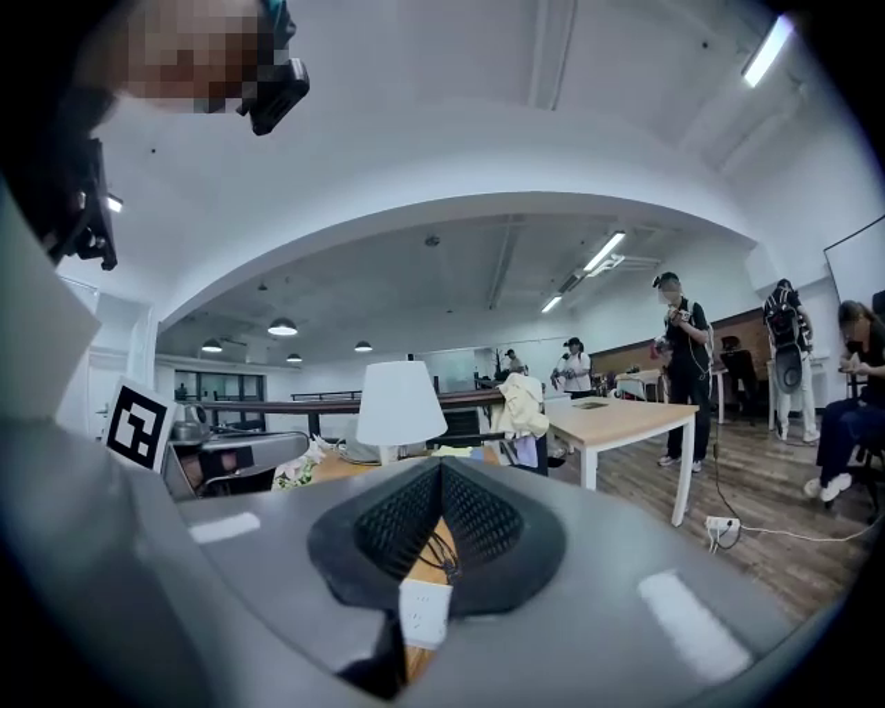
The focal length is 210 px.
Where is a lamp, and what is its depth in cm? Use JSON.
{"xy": [400, 403], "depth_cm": 40.6}
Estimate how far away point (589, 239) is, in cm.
310.0
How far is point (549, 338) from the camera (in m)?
5.142
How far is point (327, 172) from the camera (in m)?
1.280
